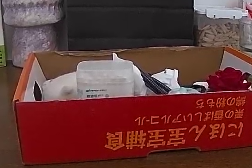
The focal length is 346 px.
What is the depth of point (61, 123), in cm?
33.7
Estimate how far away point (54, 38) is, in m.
0.734
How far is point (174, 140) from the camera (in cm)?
35.6
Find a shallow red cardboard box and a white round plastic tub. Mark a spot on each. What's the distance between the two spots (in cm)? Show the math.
Shallow red cardboard box: at (158, 126), depth: about 34.8 cm
White round plastic tub: at (106, 80), depth: about 38.7 cm
Difference across the image: about 7.2 cm
Depth difference = 38.7 - 34.8 = 3.9 cm
Distance = sqrt(difference across the image^2 + depth difference^2) = sqrt(7.2^2 + 3.9^2) = 8.2 cm
